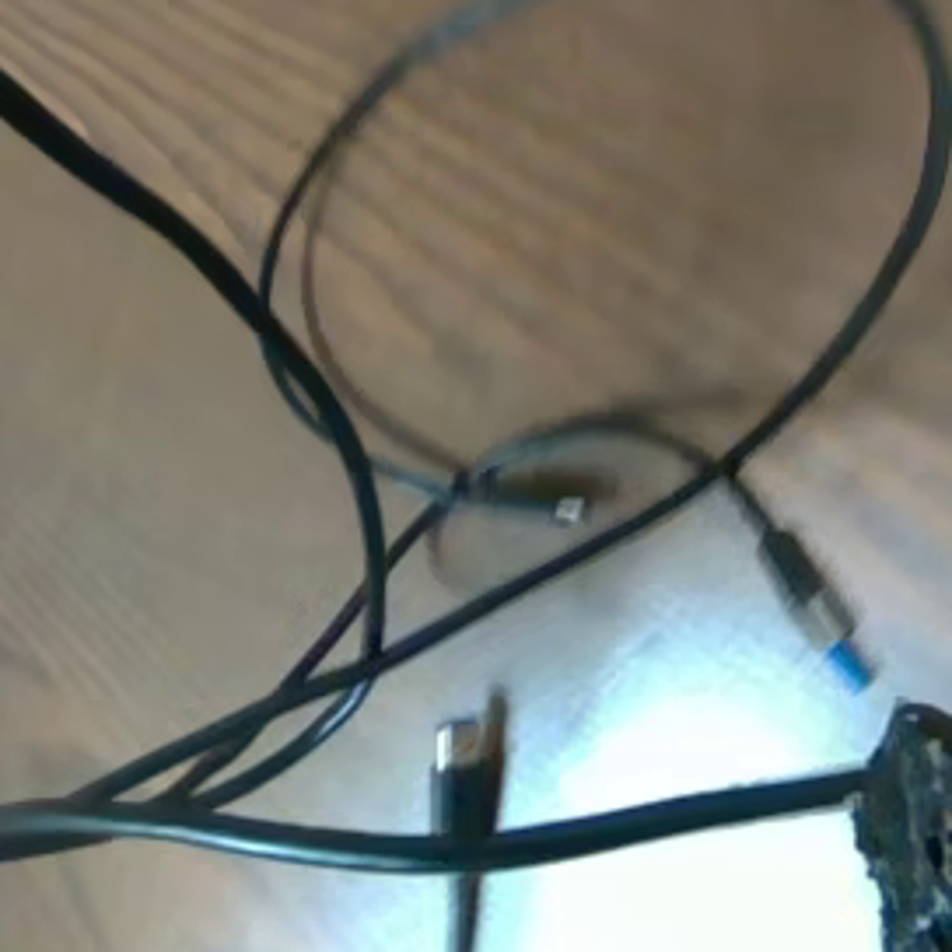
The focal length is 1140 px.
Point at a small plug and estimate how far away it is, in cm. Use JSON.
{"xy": [817, 603], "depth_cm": 26.6}
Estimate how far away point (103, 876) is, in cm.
41.1
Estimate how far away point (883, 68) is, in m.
0.260
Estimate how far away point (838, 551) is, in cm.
26.4
